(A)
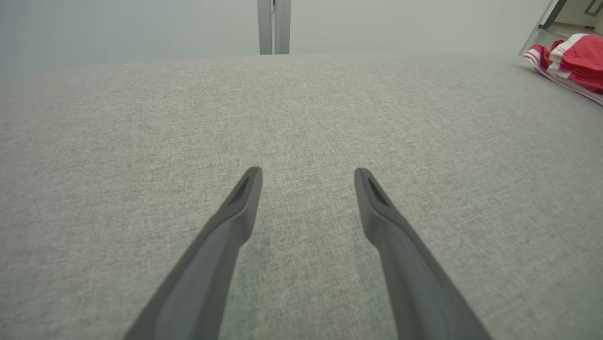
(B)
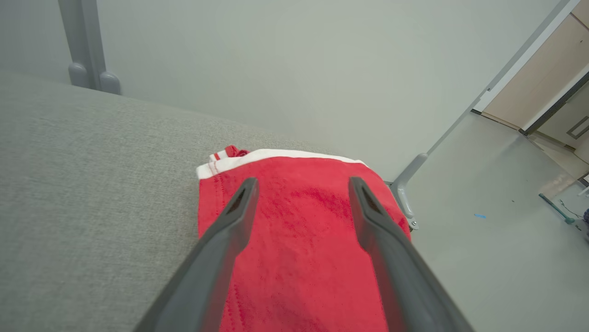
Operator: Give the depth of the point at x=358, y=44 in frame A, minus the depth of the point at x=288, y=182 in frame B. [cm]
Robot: 48.8
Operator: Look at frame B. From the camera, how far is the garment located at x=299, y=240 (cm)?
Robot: 14.7
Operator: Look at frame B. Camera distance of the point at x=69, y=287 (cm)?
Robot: 13.2
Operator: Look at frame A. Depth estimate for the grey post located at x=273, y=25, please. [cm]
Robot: 57.1
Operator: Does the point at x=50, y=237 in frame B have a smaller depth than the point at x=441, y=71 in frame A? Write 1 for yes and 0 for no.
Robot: 1
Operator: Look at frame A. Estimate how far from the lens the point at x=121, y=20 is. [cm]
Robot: 47.5
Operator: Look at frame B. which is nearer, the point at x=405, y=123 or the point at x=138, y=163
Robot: point at x=138, y=163
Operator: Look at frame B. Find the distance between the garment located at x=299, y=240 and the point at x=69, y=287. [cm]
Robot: 14.5
